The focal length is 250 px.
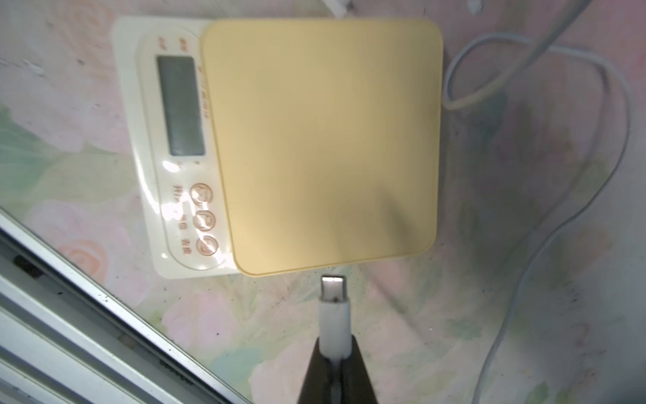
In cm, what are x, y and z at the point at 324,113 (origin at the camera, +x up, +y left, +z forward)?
(4.5, -0.1, 13.7)

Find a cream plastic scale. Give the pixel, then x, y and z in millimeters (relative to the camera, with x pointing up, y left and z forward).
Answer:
(317, 146), at (29, 3, 140)

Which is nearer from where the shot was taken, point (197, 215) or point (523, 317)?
point (197, 215)

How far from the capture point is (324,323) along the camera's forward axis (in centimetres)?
8.0

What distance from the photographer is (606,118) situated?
0.200 m

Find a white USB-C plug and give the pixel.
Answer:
(334, 299)

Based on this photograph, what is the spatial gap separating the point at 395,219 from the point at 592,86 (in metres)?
0.199

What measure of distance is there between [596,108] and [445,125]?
13.5cm

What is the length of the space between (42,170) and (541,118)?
0.347 metres

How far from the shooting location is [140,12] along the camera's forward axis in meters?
0.146

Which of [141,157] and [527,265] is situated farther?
[527,265]

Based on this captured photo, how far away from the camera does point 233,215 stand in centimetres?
14.3

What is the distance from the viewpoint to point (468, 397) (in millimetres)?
242

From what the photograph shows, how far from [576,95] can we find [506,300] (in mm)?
171

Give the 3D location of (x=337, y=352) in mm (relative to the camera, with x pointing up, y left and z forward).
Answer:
(-44, -5, 78)

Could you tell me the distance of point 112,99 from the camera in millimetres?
153

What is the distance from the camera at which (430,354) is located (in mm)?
224

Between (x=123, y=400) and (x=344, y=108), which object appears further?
(x=123, y=400)

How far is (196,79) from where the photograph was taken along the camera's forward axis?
13.7 centimetres
